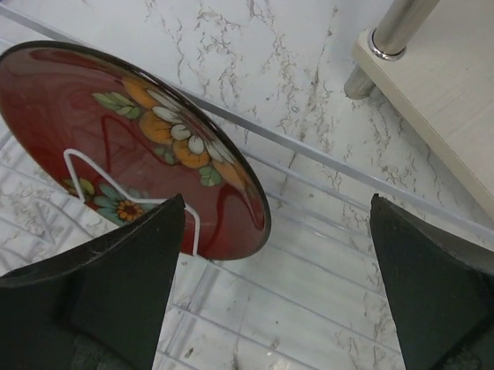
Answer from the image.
Question: Would a person carrying the red plate at [69, 95] over to the rack at [301, 304] have to move it toward the right or the left side of the photo? Return JSON.
Answer: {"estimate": "right"}

Question: to bring the rack at [301, 304] to the red plate at [69, 95], closer to camera or farther from camera? Return JSON.
Answer: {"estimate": "closer"}

Question: Assuming the red plate at [69, 95] stays put, should the rack at [301, 304] be carried down or up in the picture to reach it? Return JSON.
Answer: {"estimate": "up"}

